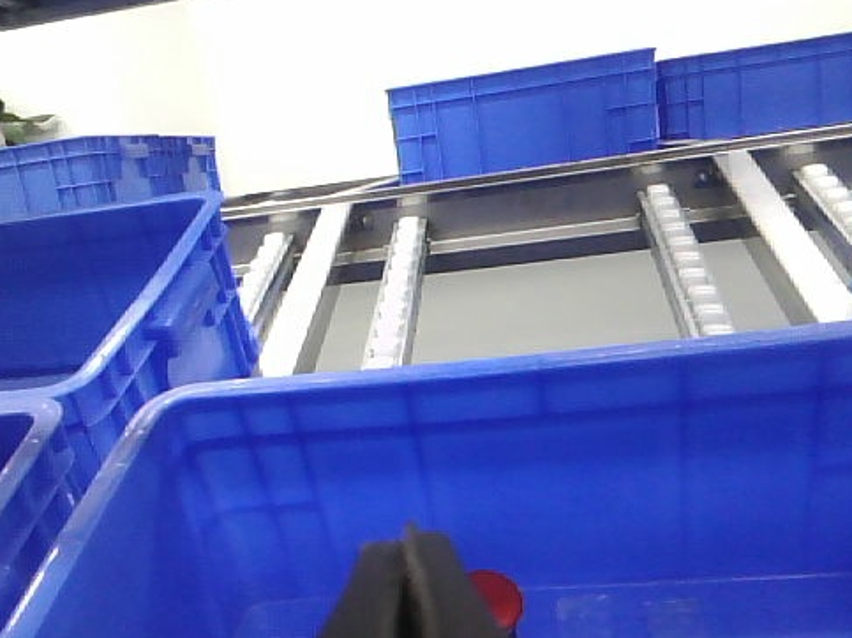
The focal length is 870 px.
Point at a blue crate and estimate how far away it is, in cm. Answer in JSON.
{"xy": [579, 108], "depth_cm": 141.6}
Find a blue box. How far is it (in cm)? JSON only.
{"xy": [807, 81], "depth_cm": 168.0}
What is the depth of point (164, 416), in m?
0.470
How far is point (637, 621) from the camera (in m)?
0.492
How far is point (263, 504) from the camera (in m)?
0.509
